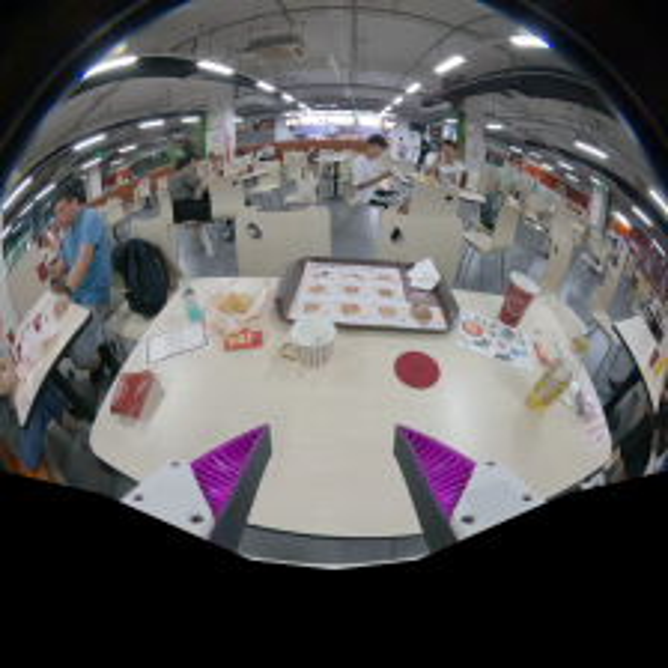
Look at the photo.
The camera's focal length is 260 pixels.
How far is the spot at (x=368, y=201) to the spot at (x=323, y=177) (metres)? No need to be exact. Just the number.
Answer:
2.8
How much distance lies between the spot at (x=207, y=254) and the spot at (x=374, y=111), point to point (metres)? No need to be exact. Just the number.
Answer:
6.2
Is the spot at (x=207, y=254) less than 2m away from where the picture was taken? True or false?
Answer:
false
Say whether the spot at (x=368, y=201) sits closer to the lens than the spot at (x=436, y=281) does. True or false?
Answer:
false
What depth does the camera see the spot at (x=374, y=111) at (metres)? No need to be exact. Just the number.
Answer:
5.0
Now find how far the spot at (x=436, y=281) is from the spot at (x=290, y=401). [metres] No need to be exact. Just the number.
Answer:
0.5
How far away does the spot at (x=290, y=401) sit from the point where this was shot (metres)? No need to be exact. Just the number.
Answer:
0.4
